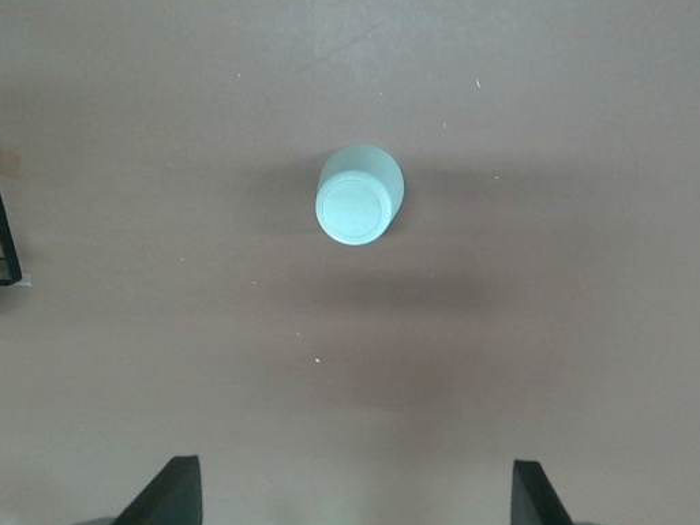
**How far sideways must you move the gripper to be aligned with the pale green cup at (358, 195)? Give it in mm.**
About 15 millimeters left.

**Compute the distance along the gripper's forward axis from the finger tips to the pale green cup at (358, 195). Give it in mm.**
Estimated 235 millimeters.

